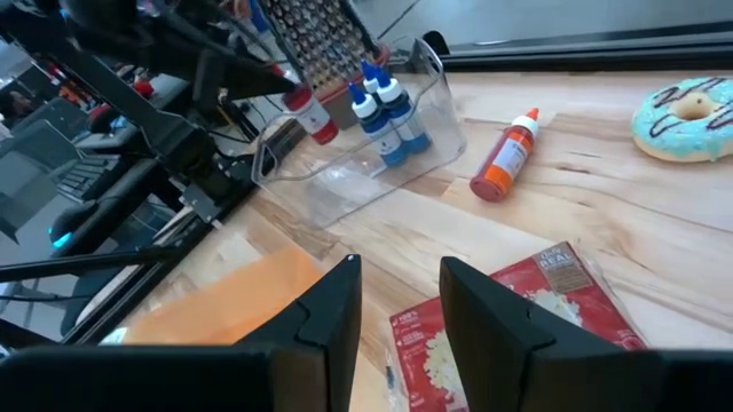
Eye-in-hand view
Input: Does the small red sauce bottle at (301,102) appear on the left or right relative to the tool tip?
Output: From what I can see, left.
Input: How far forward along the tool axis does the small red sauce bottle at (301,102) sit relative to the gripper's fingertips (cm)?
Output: Something like 36.4 centimeters.
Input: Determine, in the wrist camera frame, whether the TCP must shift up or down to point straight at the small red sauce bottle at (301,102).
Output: Up, toward the small red sauce bottle at (301,102).
